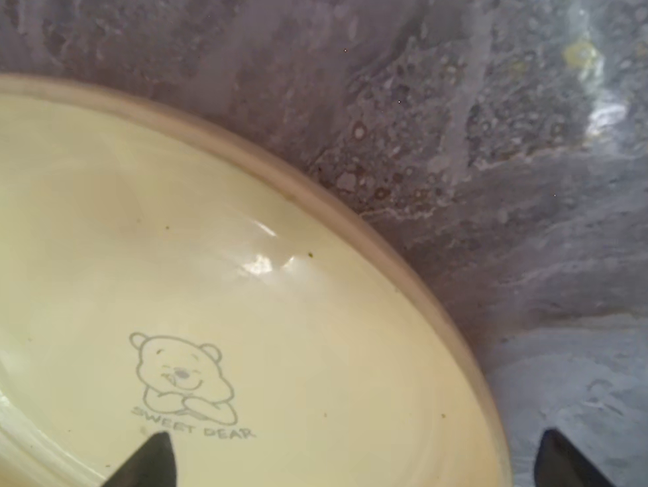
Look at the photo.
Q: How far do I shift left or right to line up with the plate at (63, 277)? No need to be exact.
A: Left: 8 cm
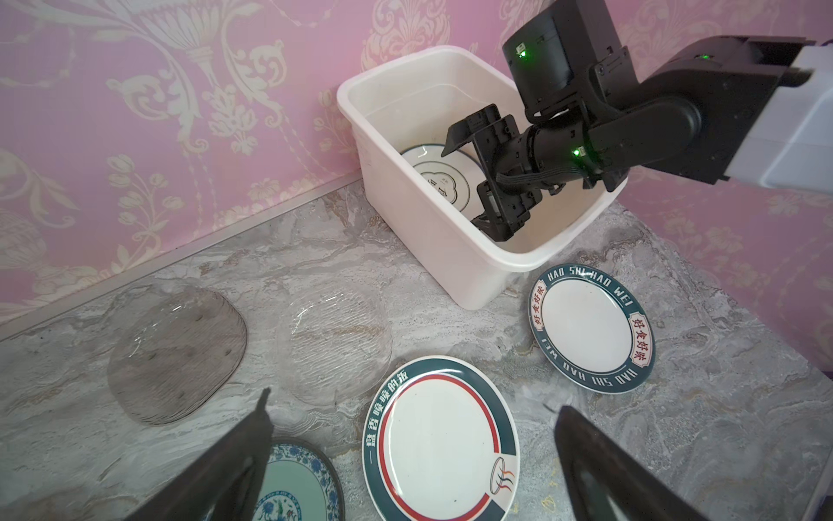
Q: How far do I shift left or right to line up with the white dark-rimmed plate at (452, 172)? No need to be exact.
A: Right: 7 cm
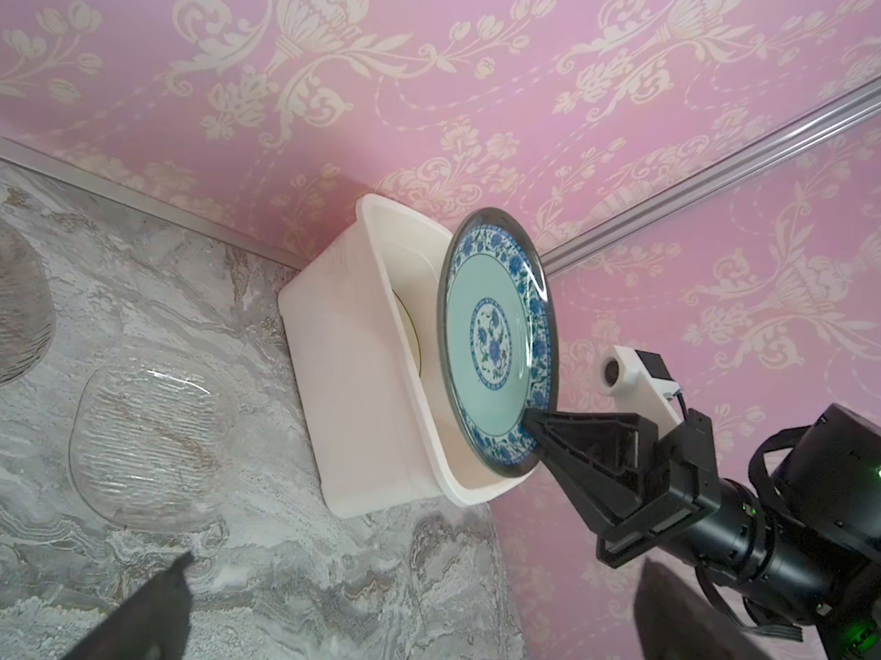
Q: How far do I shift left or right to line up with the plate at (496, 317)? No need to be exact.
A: Right: 6 cm
